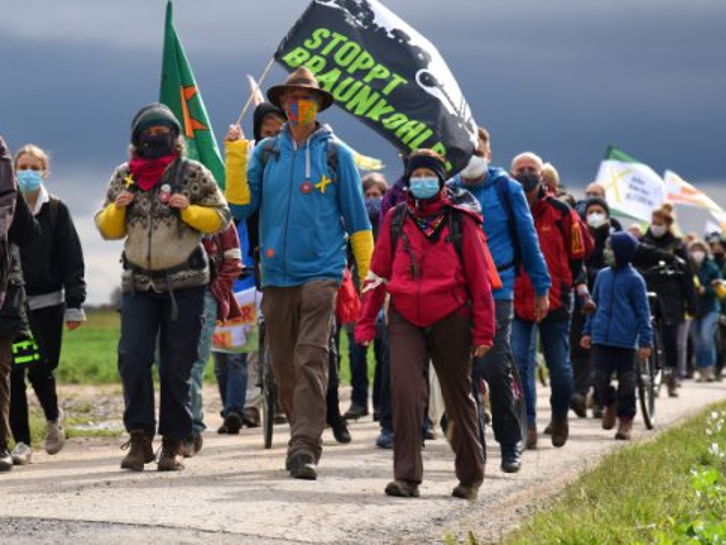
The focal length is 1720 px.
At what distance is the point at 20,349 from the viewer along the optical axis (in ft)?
40.0

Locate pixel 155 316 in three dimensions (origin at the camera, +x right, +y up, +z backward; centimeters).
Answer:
(-134, -28, -1107)

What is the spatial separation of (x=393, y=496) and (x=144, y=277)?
89.7 inches

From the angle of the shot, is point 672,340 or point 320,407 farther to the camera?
point 672,340

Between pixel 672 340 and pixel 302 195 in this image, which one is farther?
pixel 672 340

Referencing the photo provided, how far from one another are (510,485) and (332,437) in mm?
4044

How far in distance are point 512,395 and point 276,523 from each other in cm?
356

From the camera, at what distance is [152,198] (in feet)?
35.9

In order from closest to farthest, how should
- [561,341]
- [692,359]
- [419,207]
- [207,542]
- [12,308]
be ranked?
[207,542]
[419,207]
[12,308]
[561,341]
[692,359]

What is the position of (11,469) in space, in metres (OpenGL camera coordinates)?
(-2.41, -1.35, -11.74)

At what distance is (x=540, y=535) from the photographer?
7.66 meters

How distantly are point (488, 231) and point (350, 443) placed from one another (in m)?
2.73

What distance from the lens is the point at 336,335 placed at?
14267 mm

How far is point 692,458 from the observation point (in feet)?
37.6

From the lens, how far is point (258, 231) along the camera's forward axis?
36.8 feet

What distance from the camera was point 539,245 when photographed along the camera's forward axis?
41.9 feet

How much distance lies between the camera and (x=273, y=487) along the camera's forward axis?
10028 millimetres

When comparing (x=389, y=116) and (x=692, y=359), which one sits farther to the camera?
(x=692, y=359)

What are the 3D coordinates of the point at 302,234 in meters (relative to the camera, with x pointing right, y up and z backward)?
(-0.38, 0.24, -10.81)

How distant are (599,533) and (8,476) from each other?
4790mm

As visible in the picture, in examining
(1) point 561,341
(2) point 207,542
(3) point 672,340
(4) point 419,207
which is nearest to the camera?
(2) point 207,542

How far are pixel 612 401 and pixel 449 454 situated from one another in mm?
3646

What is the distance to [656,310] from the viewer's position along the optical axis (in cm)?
2086
